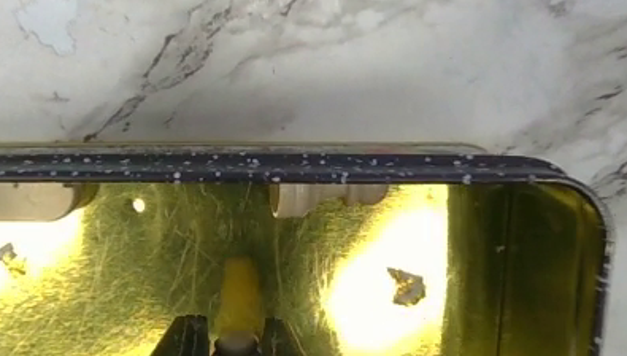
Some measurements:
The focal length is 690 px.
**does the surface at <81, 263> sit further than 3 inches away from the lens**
yes

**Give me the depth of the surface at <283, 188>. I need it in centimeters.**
Maybe 15.9 centimeters.

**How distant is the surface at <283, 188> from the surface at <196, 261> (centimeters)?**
Close to 3.7 centimeters.

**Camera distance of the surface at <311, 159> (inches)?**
It's about 5.2 inches away.

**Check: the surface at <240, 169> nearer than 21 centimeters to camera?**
yes

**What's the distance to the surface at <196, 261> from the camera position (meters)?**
Approximately 0.179 meters.

